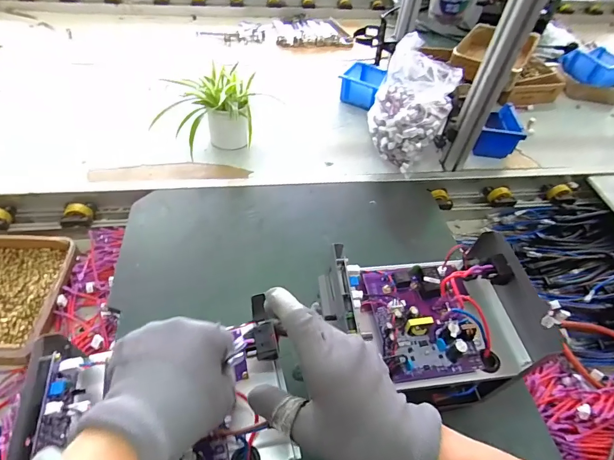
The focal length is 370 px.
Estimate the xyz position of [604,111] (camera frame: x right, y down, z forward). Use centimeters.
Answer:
(82.2, -32.9, 104.6)

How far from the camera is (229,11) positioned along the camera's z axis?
1.489 meters

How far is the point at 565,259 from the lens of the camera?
73.8 centimetres

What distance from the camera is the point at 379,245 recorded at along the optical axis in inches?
26.55

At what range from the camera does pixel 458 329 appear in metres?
0.391

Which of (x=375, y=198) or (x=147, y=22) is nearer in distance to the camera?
(x=375, y=198)

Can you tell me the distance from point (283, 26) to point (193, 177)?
3.068 ft

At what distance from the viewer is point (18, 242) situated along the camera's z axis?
0.685m

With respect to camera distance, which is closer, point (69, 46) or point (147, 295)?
point (147, 295)

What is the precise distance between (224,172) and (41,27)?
110.7 centimetres

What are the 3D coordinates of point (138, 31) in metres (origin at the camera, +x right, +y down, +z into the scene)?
(-0.619, -0.728, 1.357)

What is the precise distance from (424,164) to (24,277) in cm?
83.6

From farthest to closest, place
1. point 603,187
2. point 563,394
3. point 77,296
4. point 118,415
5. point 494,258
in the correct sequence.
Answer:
point 603,187
point 77,296
point 563,394
point 494,258
point 118,415

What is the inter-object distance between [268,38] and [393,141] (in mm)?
839

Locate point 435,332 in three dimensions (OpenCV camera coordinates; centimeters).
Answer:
(14.3, 11.4, 42.0)

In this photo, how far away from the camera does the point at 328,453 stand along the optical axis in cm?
26.5

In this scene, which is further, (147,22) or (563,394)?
(147,22)

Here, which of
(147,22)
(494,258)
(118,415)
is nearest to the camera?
(118,415)

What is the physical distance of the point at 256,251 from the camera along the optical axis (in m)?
0.645

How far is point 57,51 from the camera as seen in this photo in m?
1.189

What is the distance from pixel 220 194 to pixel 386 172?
347mm

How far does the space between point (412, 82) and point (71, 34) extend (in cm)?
123.5

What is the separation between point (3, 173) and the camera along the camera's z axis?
73.8 centimetres
